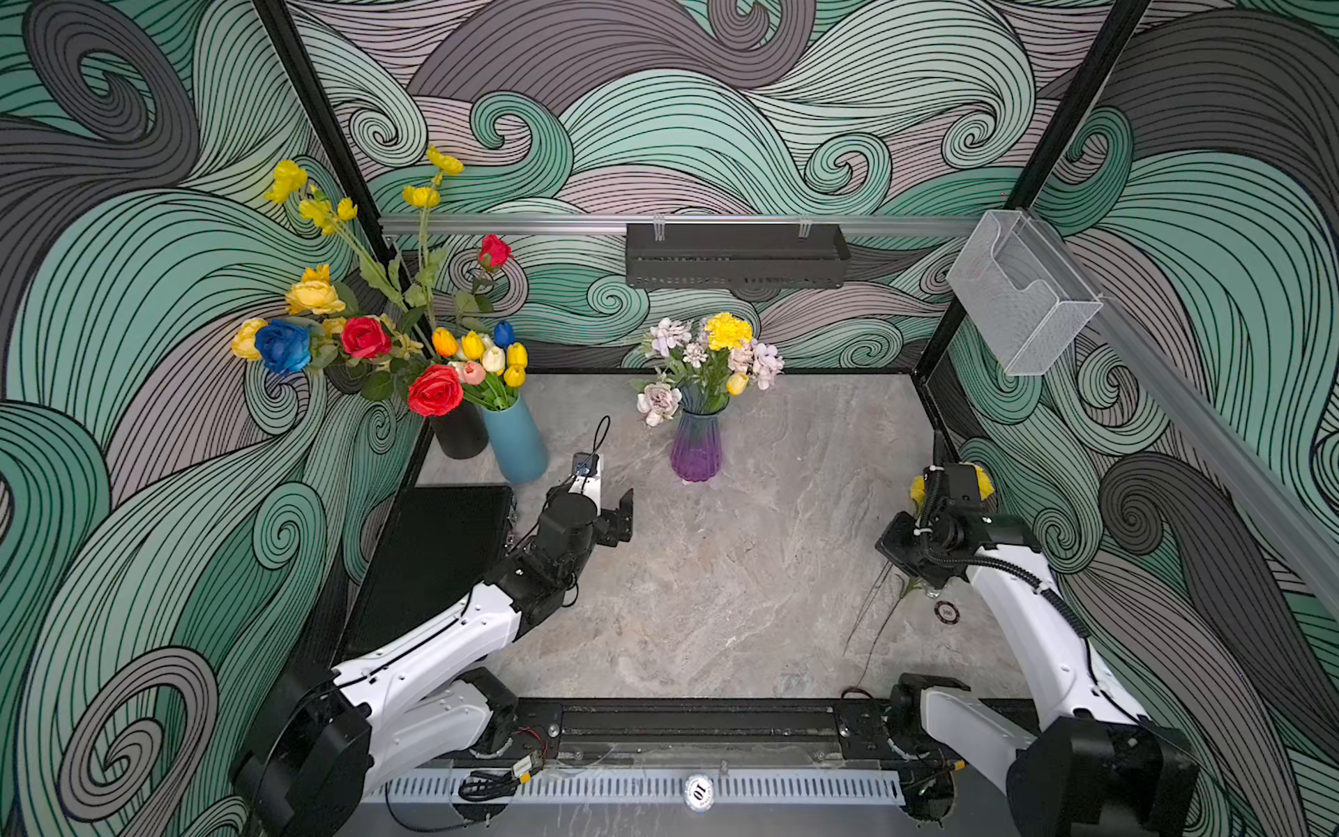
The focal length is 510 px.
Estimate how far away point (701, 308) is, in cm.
114.8
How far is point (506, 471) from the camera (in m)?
1.015
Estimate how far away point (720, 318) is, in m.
0.798
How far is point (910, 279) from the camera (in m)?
1.092
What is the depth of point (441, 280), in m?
1.091
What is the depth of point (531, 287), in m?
1.111
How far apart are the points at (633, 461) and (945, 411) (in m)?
0.749
